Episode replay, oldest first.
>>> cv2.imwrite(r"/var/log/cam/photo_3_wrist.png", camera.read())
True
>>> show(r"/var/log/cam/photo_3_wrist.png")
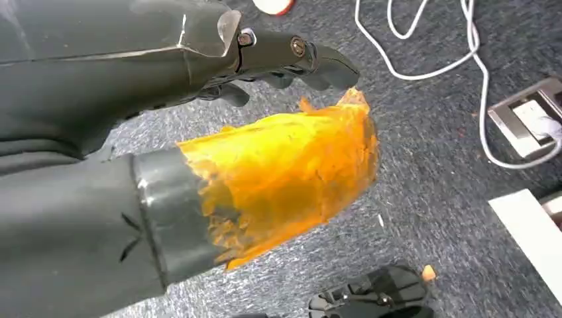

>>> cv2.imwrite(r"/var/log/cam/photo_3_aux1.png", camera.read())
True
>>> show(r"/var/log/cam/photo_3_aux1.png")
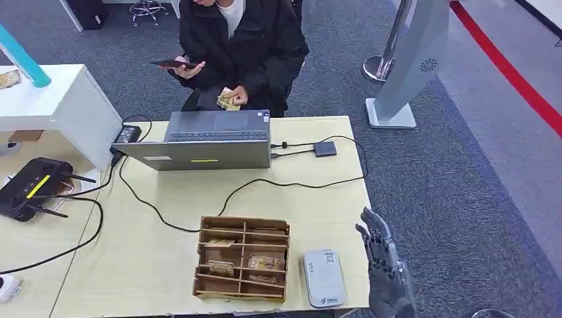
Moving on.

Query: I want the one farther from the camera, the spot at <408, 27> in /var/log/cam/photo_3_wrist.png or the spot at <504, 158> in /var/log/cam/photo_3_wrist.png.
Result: The spot at <408, 27> in /var/log/cam/photo_3_wrist.png
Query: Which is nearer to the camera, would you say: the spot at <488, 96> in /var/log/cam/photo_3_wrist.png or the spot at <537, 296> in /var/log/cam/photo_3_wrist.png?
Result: The spot at <537, 296> in /var/log/cam/photo_3_wrist.png
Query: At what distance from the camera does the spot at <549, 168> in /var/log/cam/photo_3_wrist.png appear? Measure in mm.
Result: 468 millimeters
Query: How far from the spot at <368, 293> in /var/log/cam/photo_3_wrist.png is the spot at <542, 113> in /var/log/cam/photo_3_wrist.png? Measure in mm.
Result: 444 millimeters
